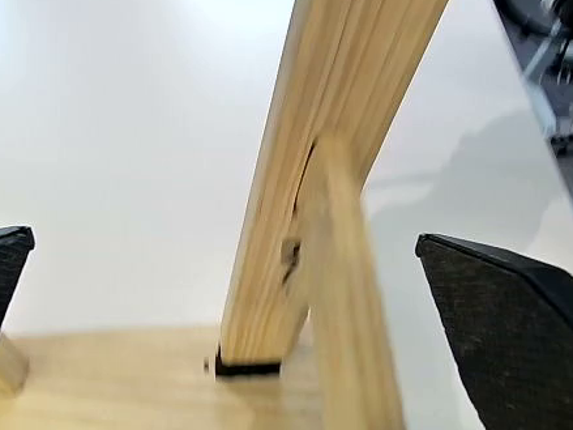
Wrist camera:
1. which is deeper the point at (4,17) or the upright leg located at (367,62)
point at (4,17)
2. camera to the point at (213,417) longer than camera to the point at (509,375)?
Yes
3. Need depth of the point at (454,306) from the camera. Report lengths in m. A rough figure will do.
0.09
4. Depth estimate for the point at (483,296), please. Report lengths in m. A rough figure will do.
0.08
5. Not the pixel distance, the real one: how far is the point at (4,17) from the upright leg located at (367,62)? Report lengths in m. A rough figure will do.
0.51
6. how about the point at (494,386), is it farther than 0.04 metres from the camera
Yes
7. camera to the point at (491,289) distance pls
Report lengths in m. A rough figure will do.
0.08
